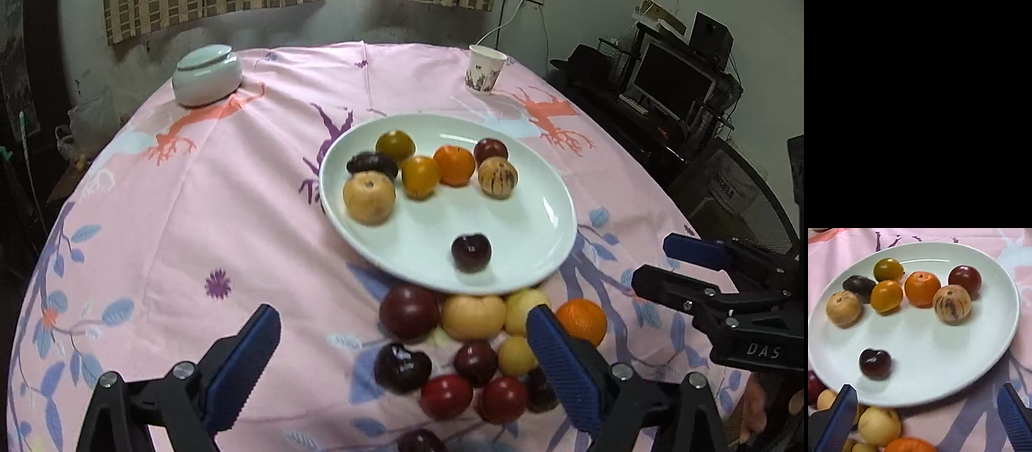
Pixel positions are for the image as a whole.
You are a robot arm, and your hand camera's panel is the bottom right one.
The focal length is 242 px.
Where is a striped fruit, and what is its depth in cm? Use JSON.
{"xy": [952, 304], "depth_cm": 25.3}
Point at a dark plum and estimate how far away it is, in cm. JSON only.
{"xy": [875, 364], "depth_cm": 23.1}
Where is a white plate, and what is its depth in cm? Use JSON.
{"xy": [971, 344], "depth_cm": 25.5}
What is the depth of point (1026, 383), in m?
0.217
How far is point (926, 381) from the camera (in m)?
0.234
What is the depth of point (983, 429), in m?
0.198
